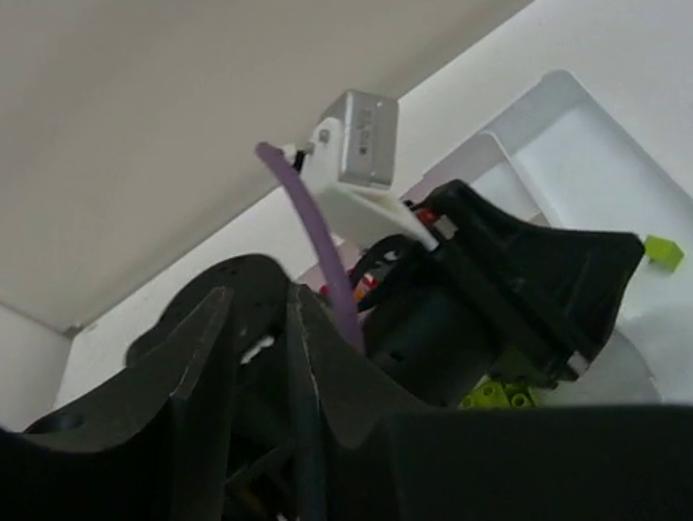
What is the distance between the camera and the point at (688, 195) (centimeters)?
Maybe 40.2 cm.
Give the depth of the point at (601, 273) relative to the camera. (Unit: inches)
It's 12.0 in away.
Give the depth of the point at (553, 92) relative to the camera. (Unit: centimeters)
That's 49.3 cm.
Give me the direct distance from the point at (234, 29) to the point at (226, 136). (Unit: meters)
About 0.141 m.
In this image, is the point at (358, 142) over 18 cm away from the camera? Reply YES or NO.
YES
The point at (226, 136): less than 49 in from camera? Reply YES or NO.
YES
